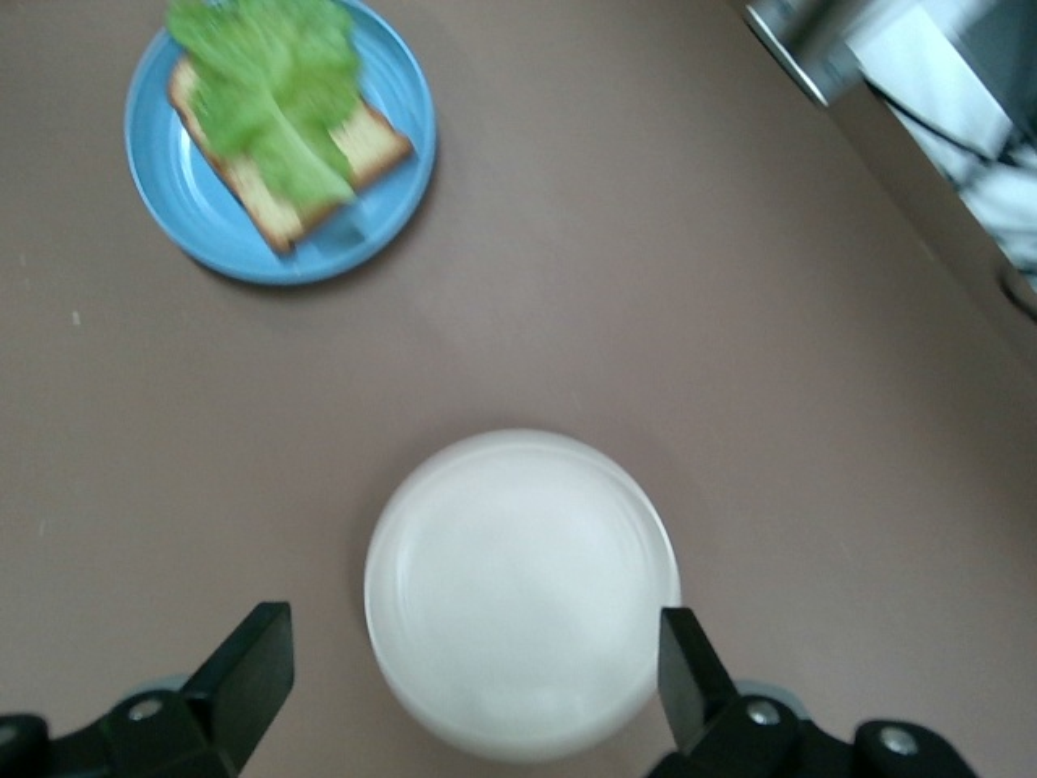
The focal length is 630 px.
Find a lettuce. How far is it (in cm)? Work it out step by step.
Position in the image: (276, 60)
Opposite edges: (192, 104), (357, 104)
Apparent size = 357 - 192 = 165 px
Actual size ≈ 10.5 cm
Distance from the camera = focal length · actual size / apparent size = 630 · 10.5 / 165 = 40.1 cm
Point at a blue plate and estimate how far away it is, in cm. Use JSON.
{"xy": [188, 201], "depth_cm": 41.3}
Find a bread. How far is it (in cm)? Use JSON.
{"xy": [368, 141], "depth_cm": 40.6}
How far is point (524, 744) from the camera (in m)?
0.395
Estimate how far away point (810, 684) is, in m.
0.419
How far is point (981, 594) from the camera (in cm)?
42.5
